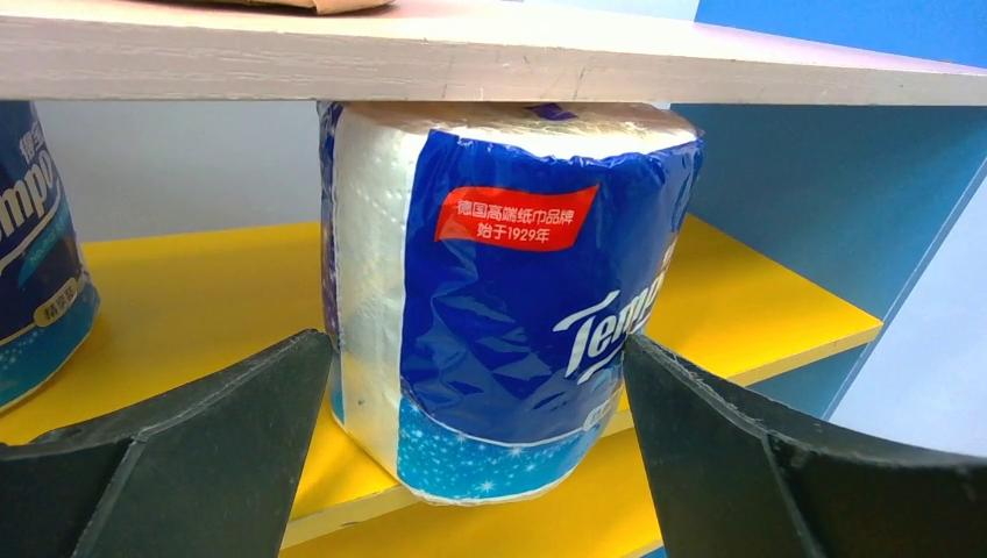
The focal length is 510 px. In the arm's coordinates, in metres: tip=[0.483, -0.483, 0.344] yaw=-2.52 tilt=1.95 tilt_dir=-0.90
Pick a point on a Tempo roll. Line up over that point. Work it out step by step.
Tempo roll: at (513, 302)
Spot straight below the gripper: (473, 342)
Error right in the image ≈ 0.008 m
Error up in the image ≈ -0.024 m, ignoring height (the point only appears above the landing spot because of the viewpoint)
Image right, in the arm's axes = (cos(yaw), sin(yaw)) = (cos(-2.52), sin(-2.52)) = (-0.813, -0.582)
Image up, in the arm's axes = (-sin(yaw), cos(yaw)) = (0.582, -0.813)
Move = error right × image right + error up × image up = 0.008 × (-0.813, -0.582) + (-0.024) × (0.582, -0.813) = (-0.020, 0.015) m
New position = tip + move = (0.483, -0.483) + (-0.020, 0.015) = (0.463, -0.468) m
Length of the move = √((-0.020)² + 0.015²) = 0.025 m
Lined up to begin with (within 0.02 m)? 0.025 ≥ 0.02, so no
